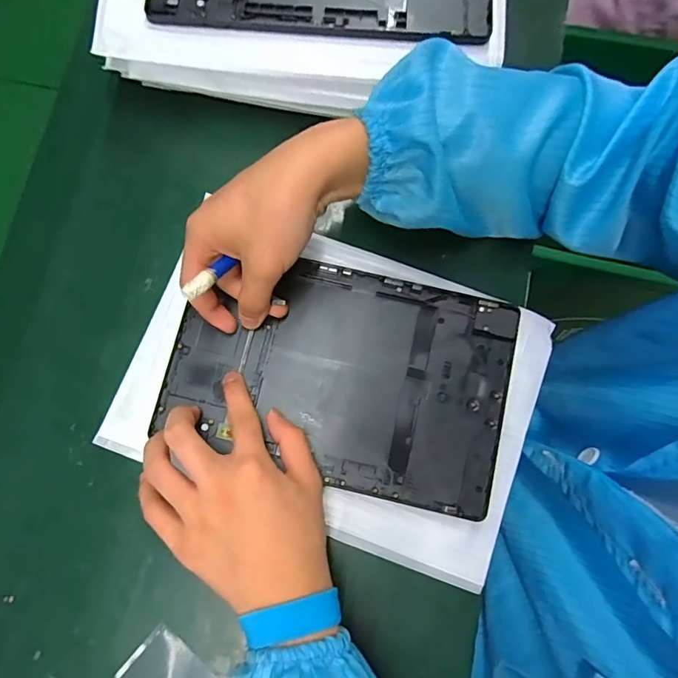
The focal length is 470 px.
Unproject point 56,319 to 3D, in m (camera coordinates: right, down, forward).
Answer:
(-0.207, -0.013, 0.334)

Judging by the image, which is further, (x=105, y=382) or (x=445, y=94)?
(x=105, y=382)

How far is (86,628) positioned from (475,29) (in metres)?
0.483

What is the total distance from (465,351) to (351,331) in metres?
0.083

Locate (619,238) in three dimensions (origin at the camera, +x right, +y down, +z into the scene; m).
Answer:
(0.199, -0.069, 0.358)

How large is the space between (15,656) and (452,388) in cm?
34.0

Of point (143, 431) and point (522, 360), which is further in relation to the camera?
point (522, 360)

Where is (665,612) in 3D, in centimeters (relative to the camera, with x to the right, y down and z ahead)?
(16.1, 13.7, 23.0)

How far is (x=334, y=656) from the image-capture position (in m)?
0.237

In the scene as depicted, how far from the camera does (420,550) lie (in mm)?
306

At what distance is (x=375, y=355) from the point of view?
1.123 ft

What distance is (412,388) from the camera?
33.5 cm

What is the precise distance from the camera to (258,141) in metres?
0.408

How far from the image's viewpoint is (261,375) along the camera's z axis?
333mm

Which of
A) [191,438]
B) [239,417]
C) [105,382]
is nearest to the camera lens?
[191,438]

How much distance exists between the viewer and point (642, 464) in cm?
29.5

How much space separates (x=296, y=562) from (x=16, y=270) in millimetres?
289

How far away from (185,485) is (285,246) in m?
0.152

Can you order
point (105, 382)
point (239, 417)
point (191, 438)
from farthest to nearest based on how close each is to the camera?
point (105, 382)
point (239, 417)
point (191, 438)

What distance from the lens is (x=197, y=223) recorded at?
11.44 inches

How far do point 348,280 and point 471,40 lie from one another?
177mm

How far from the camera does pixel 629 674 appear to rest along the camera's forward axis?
0.739 ft

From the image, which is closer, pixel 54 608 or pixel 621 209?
pixel 54 608
